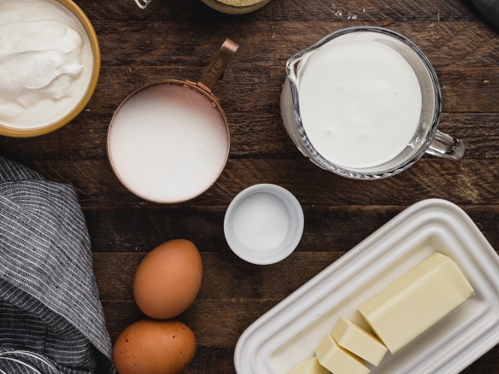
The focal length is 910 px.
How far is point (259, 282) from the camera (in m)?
0.635
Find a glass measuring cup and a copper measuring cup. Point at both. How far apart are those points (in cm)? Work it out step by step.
Glass measuring cup: at (364, 104), depth ~ 57.7 cm
Copper measuring cup: at (172, 136), depth ~ 60.5 cm
Difference in the image plane ~ 12.5 cm
Depth difference = 60.5 - 57.7 = 2.8 cm
Distance = sqrt(difference in the image plane**2 + depth difference**2) = sqrt(12.5**2 + 2.8**2) = 12.8 cm
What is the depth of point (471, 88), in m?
0.635
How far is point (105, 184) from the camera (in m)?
0.629
